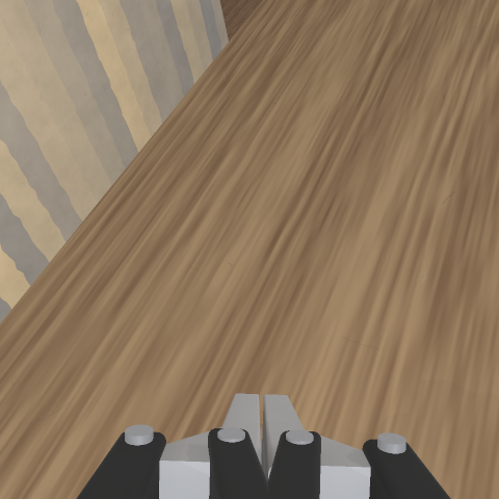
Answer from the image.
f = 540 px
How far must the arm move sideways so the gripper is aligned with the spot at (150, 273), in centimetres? 6.3cm left, roughly.
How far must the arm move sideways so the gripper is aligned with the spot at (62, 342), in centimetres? 10.8cm left, roughly.
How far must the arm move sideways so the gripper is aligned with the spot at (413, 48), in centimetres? 13.1cm right, roughly.
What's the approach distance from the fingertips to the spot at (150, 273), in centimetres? Approx. 21.1cm.
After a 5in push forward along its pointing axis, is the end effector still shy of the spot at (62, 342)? Yes
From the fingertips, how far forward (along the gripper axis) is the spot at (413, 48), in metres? Close to 0.341m.
